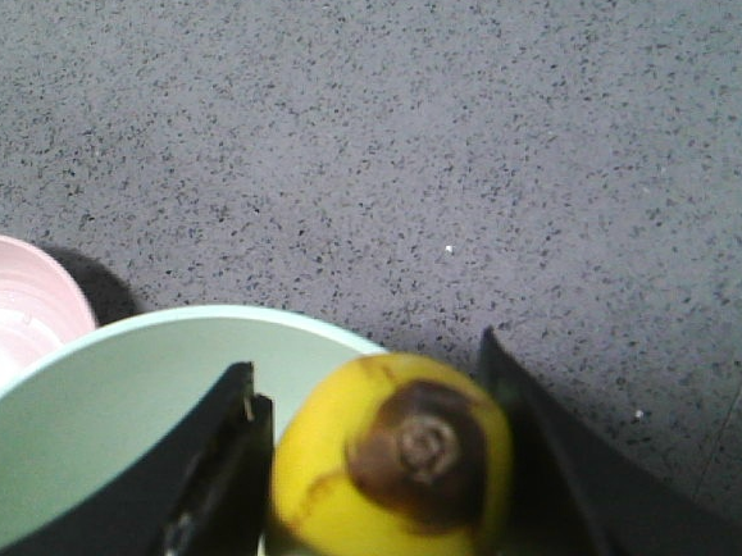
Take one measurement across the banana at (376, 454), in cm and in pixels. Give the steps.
Physical size ≈ 3.4 cm
Opposite edges: (274, 454), (510, 454)
Apparent size = 510 - 274 = 236 px
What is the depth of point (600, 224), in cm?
24.6
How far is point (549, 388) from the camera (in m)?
0.227
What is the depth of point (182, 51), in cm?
35.2
